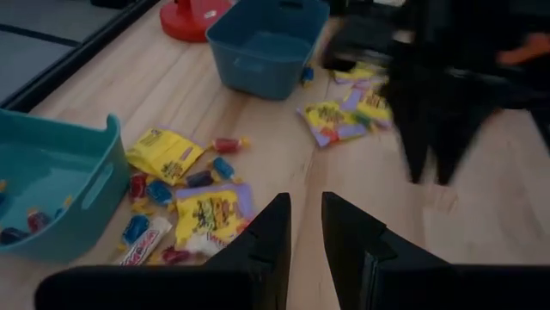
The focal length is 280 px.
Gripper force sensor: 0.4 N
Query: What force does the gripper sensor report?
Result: 0.4 N
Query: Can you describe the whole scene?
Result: A dark gripper points at a light wooden tabletop with plastic bins on it. Yellow and purple packets and small red and blue bottle-shaped items lie scattered near the bins. A blurry dark object fills much of the upper right.
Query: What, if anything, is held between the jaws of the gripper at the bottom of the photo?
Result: Nothing
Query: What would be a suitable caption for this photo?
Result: A robot gripper hovers over a wooden table scattered with small colorful packets and bottle-shaped items.
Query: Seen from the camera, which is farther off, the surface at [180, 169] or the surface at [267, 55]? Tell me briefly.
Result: The surface at [267, 55], by depth.
